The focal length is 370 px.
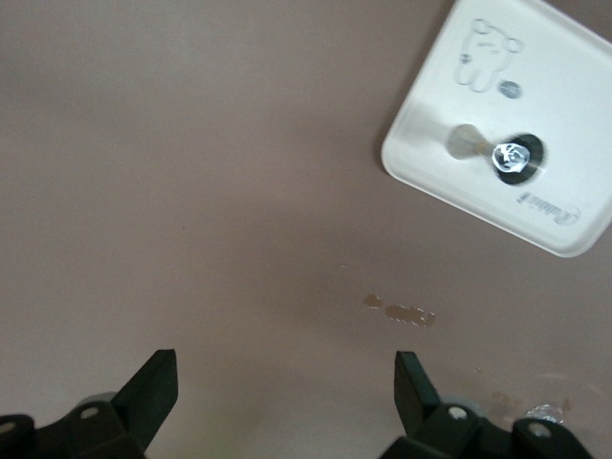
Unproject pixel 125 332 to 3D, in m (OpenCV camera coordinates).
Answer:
(-0.250, 0.135, 0.502)

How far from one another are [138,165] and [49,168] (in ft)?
0.330

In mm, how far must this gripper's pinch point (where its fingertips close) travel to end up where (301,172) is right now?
303

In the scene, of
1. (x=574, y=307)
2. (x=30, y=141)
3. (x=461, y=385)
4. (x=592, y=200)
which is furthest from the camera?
(x=461, y=385)

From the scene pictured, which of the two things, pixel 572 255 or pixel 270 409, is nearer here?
pixel 572 255

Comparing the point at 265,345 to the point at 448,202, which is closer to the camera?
the point at 448,202

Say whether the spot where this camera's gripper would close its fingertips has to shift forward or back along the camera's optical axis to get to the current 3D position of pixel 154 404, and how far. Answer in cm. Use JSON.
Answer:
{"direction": "back", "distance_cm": 3.4}

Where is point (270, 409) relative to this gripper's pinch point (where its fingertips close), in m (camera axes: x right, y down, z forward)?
(-0.049, 0.208, 0.402)

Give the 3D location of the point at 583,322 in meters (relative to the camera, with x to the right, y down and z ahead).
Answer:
(0.401, 0.130, 0.536)

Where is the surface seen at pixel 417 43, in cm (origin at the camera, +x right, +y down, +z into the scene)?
(11.5, -20.2, 39.0)

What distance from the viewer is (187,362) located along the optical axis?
52.6cm

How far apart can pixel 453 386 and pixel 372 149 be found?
0.391m

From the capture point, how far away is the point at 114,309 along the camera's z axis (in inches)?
19.23

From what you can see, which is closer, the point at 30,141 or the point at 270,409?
the point at 30,141

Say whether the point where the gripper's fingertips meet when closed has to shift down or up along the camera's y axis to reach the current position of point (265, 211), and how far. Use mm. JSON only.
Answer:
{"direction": "up", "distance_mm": 89}

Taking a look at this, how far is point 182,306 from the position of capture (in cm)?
49.2

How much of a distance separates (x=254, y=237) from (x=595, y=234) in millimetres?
443

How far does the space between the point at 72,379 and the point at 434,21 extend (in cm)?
65.3

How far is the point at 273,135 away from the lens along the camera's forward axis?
41.8 centimetres

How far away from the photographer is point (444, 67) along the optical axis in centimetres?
39.9

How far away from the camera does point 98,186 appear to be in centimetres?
42.9

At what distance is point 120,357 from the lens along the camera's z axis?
51.7cm

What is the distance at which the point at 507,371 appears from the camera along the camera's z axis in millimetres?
562

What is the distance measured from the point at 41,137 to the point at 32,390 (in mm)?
370

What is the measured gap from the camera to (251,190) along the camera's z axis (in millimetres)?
440

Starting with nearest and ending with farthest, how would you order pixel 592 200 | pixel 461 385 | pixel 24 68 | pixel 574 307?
pixel 24 68 → pixel 592 200 → pixel 574 307 → pixel 461 385

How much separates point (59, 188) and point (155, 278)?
151 mm
